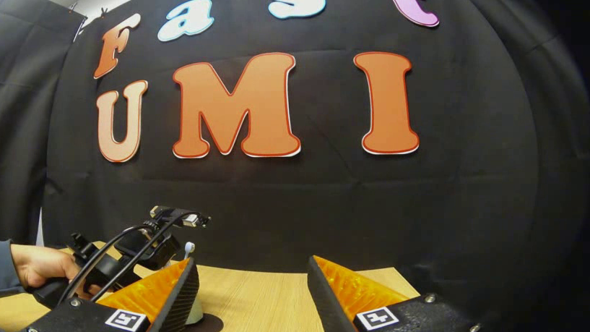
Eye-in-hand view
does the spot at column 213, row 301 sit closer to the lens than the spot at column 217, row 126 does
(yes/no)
yes

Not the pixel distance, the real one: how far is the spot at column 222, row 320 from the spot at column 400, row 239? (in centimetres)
Around 48 centimeters, point to point.

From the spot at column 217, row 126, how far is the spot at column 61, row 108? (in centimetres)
It's about 86 centimeters.

